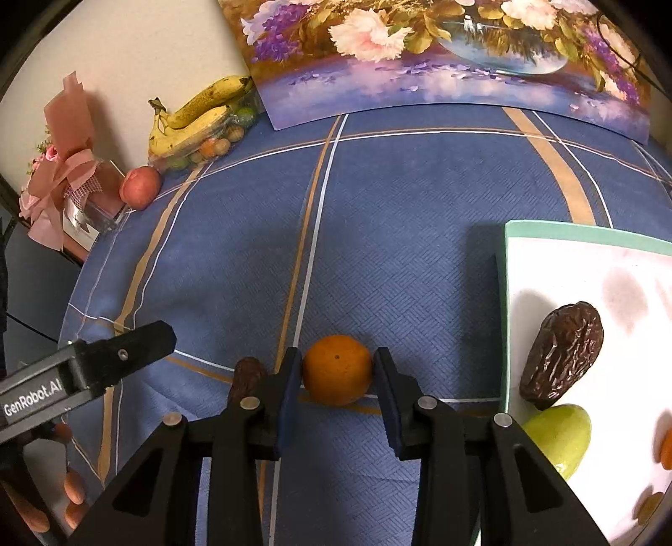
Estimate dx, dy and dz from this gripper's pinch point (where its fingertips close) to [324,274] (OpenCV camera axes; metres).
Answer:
(-0.008, -0.046, 0.038)

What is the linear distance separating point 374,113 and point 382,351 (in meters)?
0.26

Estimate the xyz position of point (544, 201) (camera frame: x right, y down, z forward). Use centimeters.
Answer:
(15.1, -6.2, 13.1)

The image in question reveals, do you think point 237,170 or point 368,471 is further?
point 237,170

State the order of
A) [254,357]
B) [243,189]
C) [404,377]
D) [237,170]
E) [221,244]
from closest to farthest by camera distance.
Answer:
[404,377], [254,357], [221,244], [243,189], [237,170]

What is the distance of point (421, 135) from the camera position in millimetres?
199

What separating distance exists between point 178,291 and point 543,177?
33.1cm

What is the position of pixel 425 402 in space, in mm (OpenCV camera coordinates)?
(30, 38, 77)

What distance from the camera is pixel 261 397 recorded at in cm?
8.3

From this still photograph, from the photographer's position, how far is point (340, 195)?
0.19 metres

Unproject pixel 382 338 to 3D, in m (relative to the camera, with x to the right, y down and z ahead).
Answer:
(0.026, 0.027, 0.138)

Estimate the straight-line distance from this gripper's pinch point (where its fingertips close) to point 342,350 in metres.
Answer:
0.01

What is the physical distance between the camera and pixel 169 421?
0.06 meters

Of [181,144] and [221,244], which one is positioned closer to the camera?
[221,244]

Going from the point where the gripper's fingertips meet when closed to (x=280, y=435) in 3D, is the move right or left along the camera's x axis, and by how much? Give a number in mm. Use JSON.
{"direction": "left", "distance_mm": 18}

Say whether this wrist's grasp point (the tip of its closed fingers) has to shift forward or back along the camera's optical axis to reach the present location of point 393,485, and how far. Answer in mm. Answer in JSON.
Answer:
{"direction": "back", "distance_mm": 28}

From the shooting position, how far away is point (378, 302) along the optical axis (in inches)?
5.82

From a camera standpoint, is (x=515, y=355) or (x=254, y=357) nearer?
(x=515, y=355)

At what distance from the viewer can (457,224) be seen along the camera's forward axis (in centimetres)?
15.1

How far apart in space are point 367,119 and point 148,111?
45.9cm

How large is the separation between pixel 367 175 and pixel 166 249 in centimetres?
23.0

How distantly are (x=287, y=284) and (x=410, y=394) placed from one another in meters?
0.11

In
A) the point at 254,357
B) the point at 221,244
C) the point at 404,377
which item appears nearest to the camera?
the point at 404,377

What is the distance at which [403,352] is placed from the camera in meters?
0.13

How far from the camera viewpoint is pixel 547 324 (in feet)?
0.30

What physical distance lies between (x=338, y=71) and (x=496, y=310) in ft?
0.95

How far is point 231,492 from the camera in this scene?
1.65 inches
